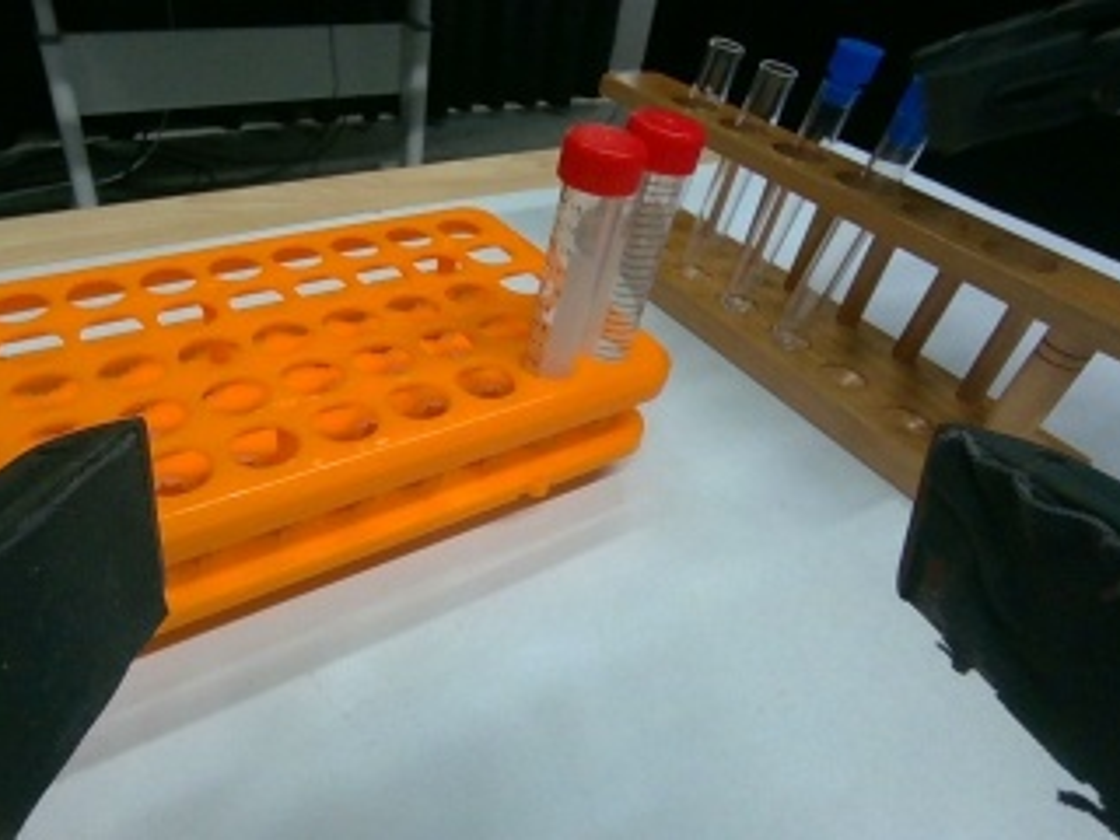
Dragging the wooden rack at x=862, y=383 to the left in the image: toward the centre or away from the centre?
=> toward the centre
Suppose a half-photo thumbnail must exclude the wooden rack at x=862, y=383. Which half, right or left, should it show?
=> left
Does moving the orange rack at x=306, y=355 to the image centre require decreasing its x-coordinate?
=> no
